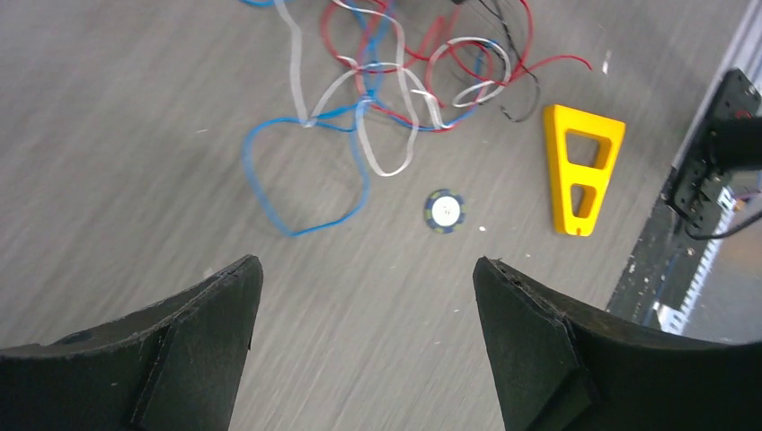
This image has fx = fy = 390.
Q: Lateral shift needed to align the end effector with the poker chip seen at (446,204)?
A: 6.3 centimeters to the right
Q: What left-right shift would put the TCP in line with the yellow triangle seen at (567,120)?
A: 18.7 centimeters to the right
